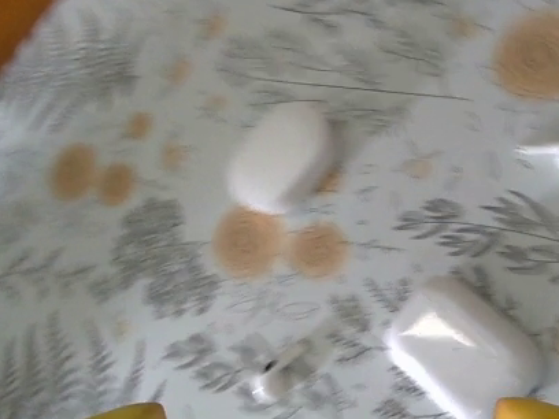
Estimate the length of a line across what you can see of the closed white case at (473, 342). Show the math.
Physical size: about 4.5 cm
Edges: (426, 394), (501, 312)
Size in the image = sqrt((501 - 426)^2 + (394 - 312)^2) = 111 px
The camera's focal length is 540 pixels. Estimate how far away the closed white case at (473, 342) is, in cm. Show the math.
Distance from the camera = focal length * physical size / size in the image = 540 * 4.5 / 111 = 21.9 cm
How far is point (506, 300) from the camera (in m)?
0.231
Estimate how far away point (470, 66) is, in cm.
26.4
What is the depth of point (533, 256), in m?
0.231
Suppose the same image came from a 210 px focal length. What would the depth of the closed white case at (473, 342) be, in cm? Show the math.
Distance from the camera = focal length * physical size / size in the image = 210 * 4.5 / 111 = 8.5 cm
